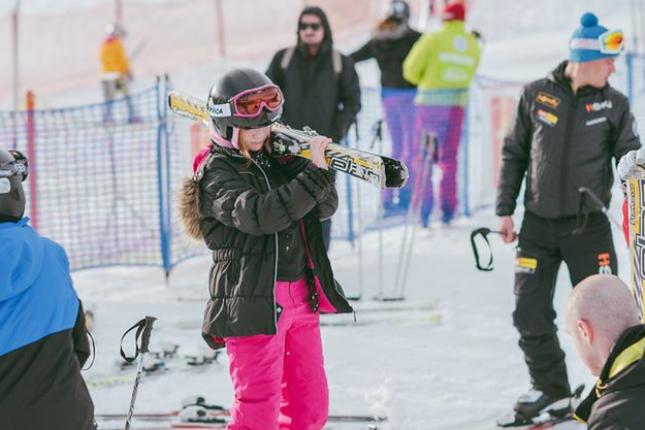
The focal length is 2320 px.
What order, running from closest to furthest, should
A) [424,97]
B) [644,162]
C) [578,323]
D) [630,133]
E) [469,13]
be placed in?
1. [578,323]
2. [644,162]
3. [630,133]
4. [424,97]
5. [469,13]

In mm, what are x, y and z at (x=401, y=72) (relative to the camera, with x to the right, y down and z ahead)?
(797, -1428, 23306)

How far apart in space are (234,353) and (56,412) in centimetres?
218

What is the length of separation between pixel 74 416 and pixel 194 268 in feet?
47.0

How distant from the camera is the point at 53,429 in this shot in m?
6.44

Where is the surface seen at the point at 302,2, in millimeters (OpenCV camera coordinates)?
(-436, -4742, 51908)

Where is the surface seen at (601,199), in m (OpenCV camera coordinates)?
(1.41, -0.08, 11.70)

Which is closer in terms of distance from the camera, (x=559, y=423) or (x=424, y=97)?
(x=559, y=423)

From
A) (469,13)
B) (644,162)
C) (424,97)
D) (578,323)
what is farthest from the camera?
(469,13)

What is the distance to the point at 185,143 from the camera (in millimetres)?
22500

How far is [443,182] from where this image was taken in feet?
75.0

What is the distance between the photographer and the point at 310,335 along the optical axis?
29.1ft

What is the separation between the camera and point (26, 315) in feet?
21.1

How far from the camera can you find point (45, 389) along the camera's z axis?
6.47 metres

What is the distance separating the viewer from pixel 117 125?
21419 mm

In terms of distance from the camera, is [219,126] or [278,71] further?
[278,71]

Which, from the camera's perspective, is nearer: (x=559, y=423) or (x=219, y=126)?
(x=219, y=126)

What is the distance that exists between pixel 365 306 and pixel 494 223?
20.4 feet

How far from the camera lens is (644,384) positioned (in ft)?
17.1

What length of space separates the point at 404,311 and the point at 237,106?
8.91 metres

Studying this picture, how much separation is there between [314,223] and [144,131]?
12418 millimetres

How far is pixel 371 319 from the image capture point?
16.6m

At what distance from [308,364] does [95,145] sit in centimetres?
1244
